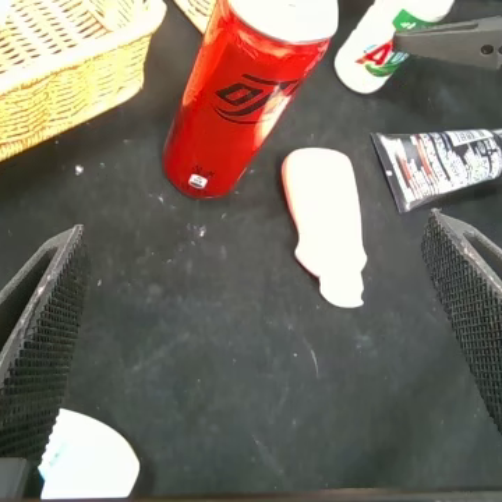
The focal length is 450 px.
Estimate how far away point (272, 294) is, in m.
0.302
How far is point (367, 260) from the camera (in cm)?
33.9
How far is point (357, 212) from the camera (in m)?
0.323
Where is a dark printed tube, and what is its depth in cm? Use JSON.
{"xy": [434, 162], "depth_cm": 37.9}
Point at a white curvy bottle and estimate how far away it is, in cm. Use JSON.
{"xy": [317, 169], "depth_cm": 32.4}
